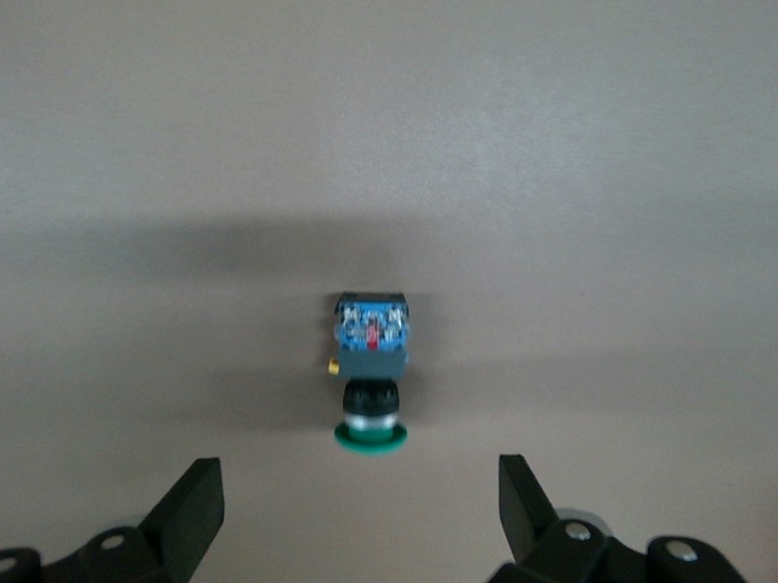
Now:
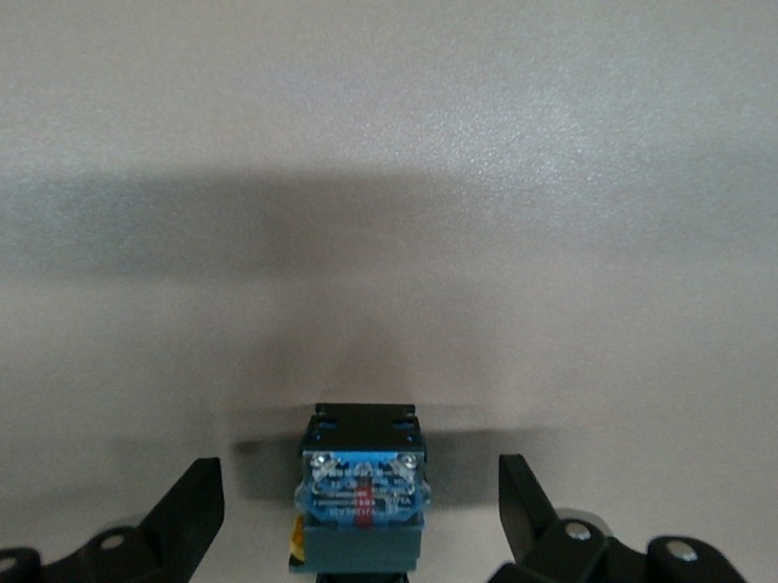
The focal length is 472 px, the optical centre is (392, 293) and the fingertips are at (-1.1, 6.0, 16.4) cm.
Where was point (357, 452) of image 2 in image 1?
[369, 303]
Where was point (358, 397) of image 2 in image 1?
[367, 286]
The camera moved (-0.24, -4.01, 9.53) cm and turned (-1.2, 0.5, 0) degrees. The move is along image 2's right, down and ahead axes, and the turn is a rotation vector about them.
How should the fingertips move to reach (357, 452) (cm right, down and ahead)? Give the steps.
Same point in image 1: (369, 303)
Lens distortion: small
With the camera's turn undone = (369, 303) rotated by (1.2, -0.5, 0) degrees = (365, 293)
Disparity in y = 293 - 452 = -159 px
Pixels from centre = 293 - 293 = 0 px
Depth = (focal length * move down - pixels from centre * move ahead) / disparity = (472 * (-4.01) - 0 * 9.53) / (-159) = (-1892.72 - 0) / (-159) = -1892.72 / (-159) = 11.9 cm
Right of the camera = (x - centre x) * depth / focal length = (357 - 392) * 11.9 / 472 = -0.9 cm
Down from the camera = (y - centre y) * depth / focal length = (452 - 293) * 11.9 / 472 = 4.0 cm
From the fingertips = (right, down, depth) - fingertips = (-0.9, 4.0, 11.9) - (-1.1, 6.0, 16.4) = (0.2, -2.0, -4.5) cm
Between the fingers? no
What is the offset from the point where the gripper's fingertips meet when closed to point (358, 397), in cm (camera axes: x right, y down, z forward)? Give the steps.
Same point in image 1: (367, 286)
Lens distortion: small
With the camera's turn undone = (367, 286) rotated by (1.2, -0.5, 0) degrees = (363, 276)
Disparity in y = 276 - 397 = -121 px
Pixels from centre = 276 - 293 = -17 px
Depth = (focal length * move down - pixels from centre * move ahead) / disparity = (472 * (-4.01) - (-17) * 9.53) / (-121) = (-1892.72 - (-162.01)) / (-121) = -1730.71 / (-121) = 14.3 cm
Right of the camera = (x - centre x) * depth / focal length = (358 - 392) * 14.3 / 472 = -1.0 cm
Down from the camera = (y - centre y) * depth / focal length = (397 - 293) * 14.3 / 472 = 3.2 cm
From the fingertips = (right, down, depth) - fingertips = (-1.0, 3.2, 14.3) - (-1.1, 6.0, 16.4) = (0.1, -2.8, -2.1) cm
Between the fingers? no
